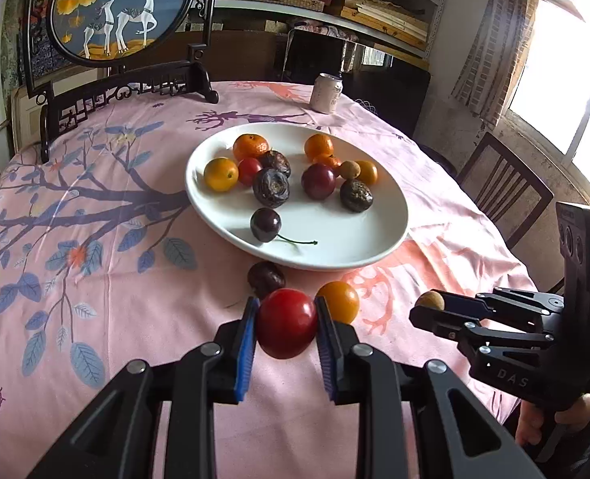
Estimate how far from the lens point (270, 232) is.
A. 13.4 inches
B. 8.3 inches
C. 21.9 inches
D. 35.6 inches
B
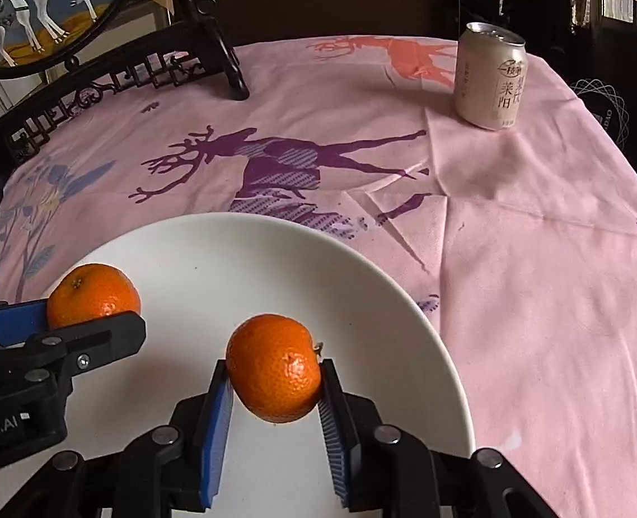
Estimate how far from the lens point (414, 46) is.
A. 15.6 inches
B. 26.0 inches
A
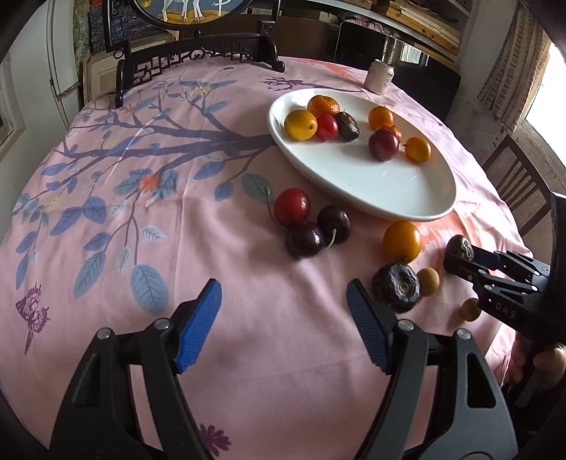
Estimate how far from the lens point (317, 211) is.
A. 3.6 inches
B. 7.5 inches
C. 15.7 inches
B
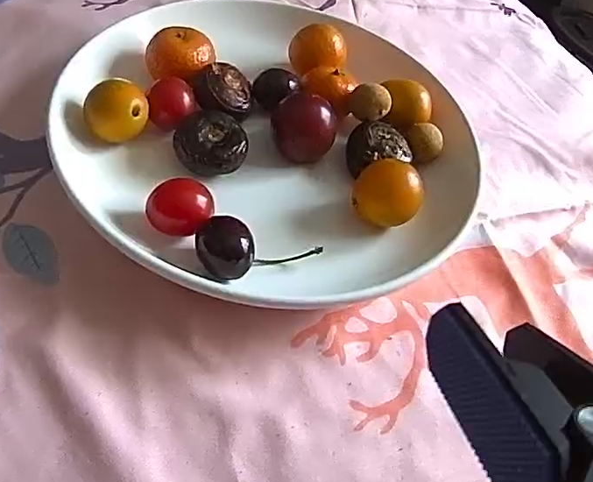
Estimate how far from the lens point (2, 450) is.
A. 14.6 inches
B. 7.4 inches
B
